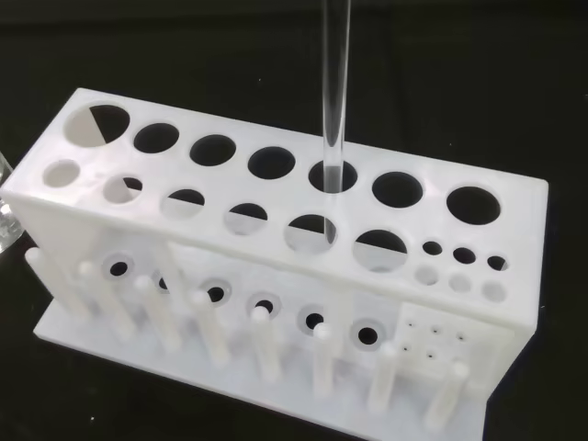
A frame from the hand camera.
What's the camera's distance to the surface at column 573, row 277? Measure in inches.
Depth: 12.2 in.
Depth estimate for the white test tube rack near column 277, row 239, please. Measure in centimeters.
Roughly 22.4 cm.
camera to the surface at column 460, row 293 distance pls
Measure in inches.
8.2 in.
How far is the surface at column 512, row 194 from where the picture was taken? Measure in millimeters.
About 232 mm.
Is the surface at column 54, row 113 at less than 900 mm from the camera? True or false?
True
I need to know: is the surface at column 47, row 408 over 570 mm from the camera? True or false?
False
